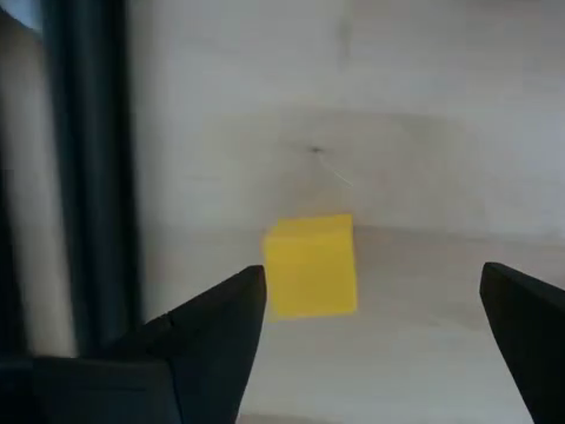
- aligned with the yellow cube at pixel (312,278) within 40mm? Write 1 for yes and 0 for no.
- 1
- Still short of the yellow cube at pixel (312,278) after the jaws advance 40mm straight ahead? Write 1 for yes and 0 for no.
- 0
